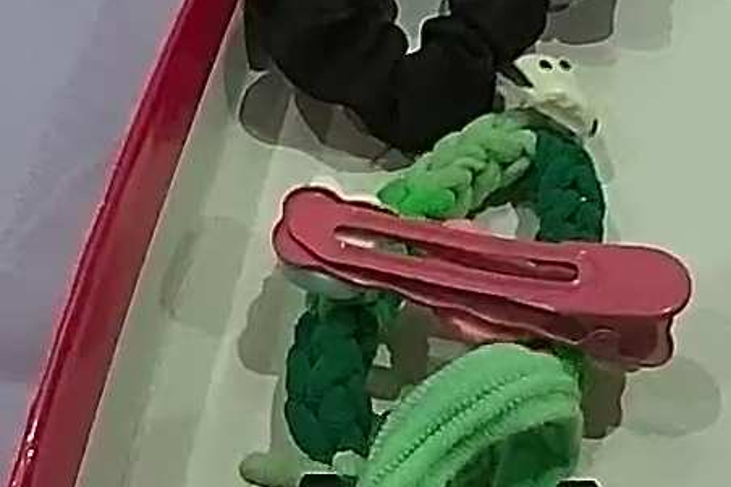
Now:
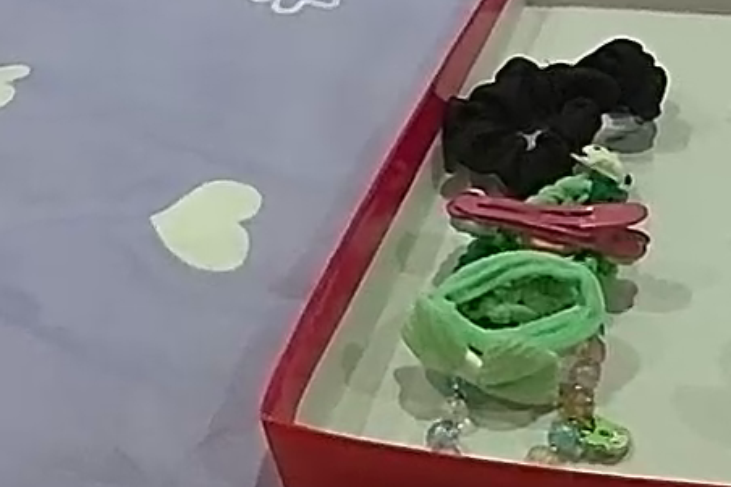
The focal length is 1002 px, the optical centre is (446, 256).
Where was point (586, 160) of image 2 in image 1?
[526, 94]
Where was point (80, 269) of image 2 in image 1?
out of view
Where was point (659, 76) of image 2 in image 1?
out of view
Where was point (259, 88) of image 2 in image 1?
out of view
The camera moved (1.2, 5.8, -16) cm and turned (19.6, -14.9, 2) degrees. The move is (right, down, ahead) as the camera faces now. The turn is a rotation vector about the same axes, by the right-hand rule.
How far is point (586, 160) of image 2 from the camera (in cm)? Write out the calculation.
Match in image 1: (526, 94)
Lens distortion: small
Corrected for the turn = (526, 94) rotated by (-19.6, 14.9, -2) degrees = (803, 435)
Disparity in y = 435 − 160 = 275 px
Pixels from centre = 435 − 256 = 179 px
Depth = (focal length × move down − pixels from centre × move ahead) ÷ disparity = (1002 × 5.8 − 179 × (-16)) ÷ 275 = (5811.6 − (-2864)) ÷ 275 = 8675.6 ÷ 275 = 31.5 cm
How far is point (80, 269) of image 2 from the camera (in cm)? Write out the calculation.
Match in image 1: out of view, so can't triangulate
Depth ≈ 29.9 cm
